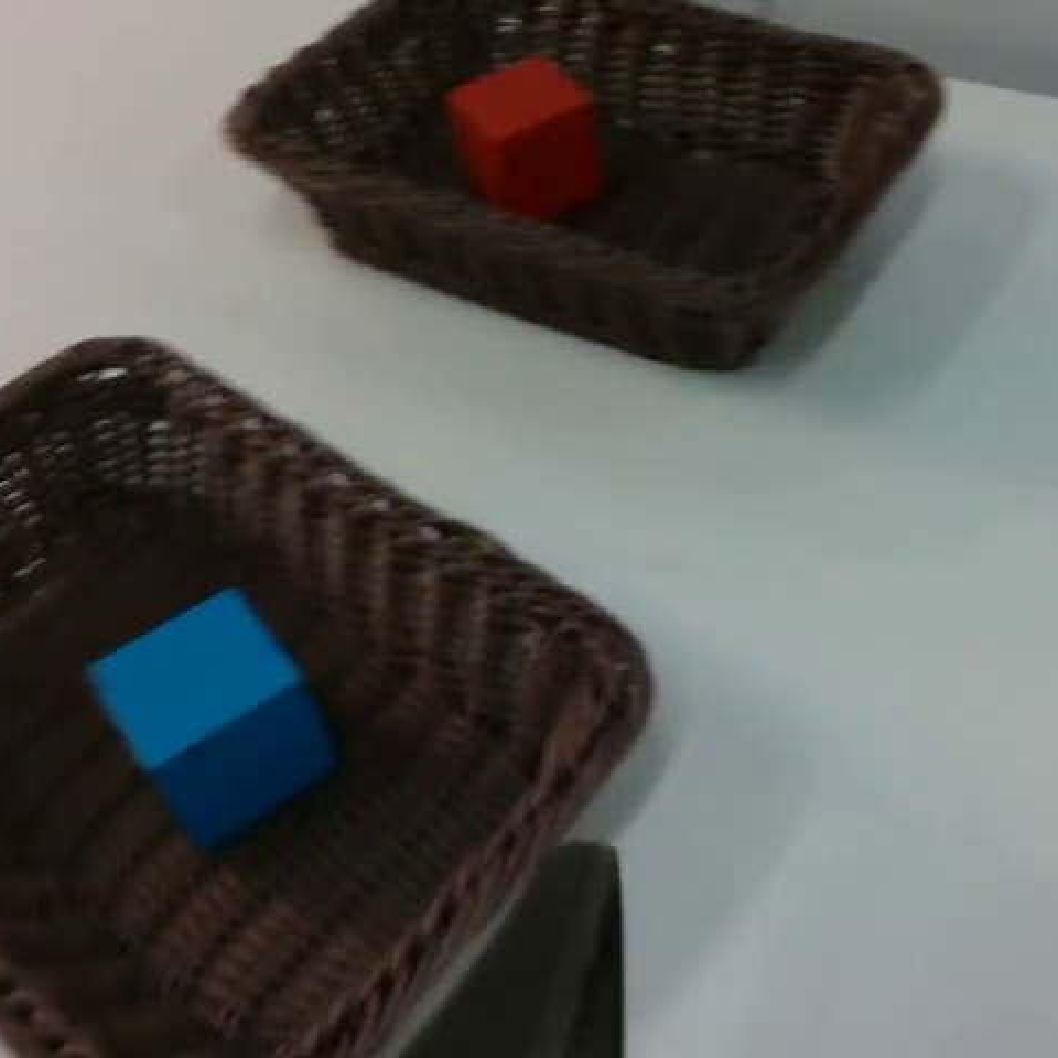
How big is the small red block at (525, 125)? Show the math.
Real span ≈ 6.7 cm
Endpoints: (503, 71), (561, 211)
Span in pixels = √((561 - 503)² + (211 - 71)²) = 152 px
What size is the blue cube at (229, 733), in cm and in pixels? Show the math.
Real span ≈ 6.8 cm
Endpoints: (157, 628), (279, 804)
Span in pixels = √((279 - 157)² + (804 - 628)²) = 214 px
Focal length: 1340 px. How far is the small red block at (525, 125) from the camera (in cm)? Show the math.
Distance from the camera = focal length · real span / span in pixels = 1340 · 6.7 / 152 = 59.1 cm
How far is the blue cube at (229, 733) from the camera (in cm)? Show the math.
Distance from the camera = focal length · real span / span in pixels = 1340 · 6.8 / 214 = 42.6 cm
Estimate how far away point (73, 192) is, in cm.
70.5
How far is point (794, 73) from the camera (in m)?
0.637
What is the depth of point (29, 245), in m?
0.676
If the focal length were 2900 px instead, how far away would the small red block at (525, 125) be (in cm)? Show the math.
Distance from the camera = focal length · real span / span in pixels = 2900 · 6.7 / 152 = 127.8 cm
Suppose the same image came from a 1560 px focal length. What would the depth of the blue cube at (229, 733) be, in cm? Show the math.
Distance from the camera = focal length · real span / span in pixels = 1560 · 6.8 / 214 = 49.6 cm
